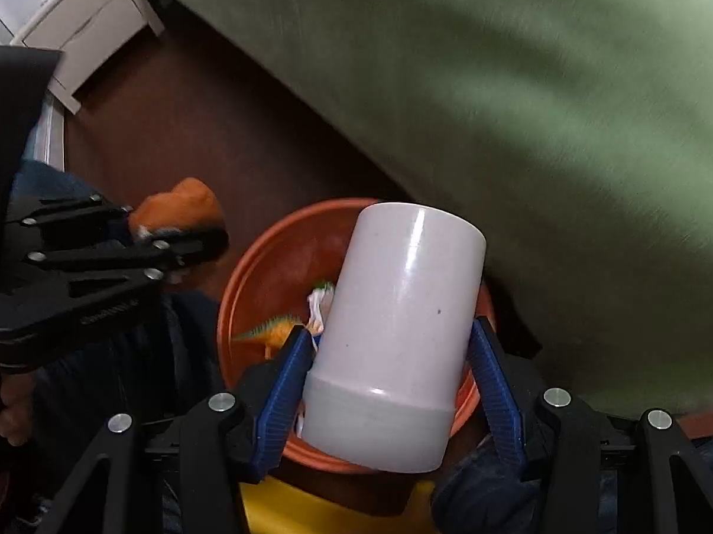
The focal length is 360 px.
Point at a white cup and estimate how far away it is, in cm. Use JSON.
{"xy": [385, 377], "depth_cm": 9.2}
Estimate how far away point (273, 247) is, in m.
0.343
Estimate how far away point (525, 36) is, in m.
0.129
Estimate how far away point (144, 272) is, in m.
0.102
